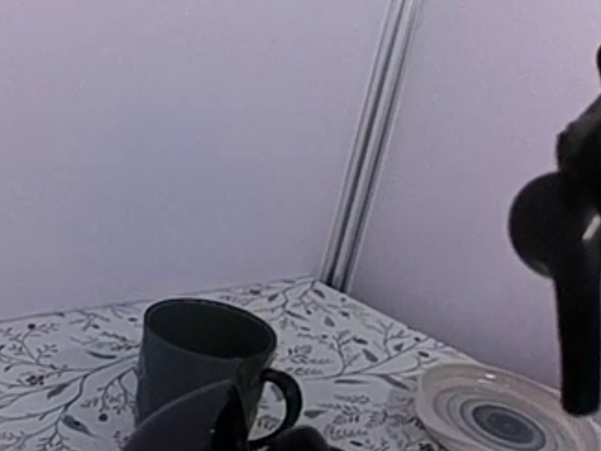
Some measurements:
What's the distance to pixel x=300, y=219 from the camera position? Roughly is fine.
32 in

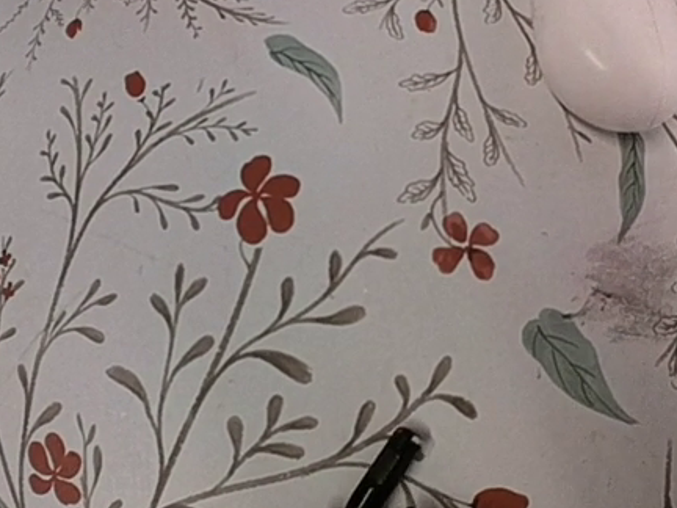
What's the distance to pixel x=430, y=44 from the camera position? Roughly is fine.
5 in

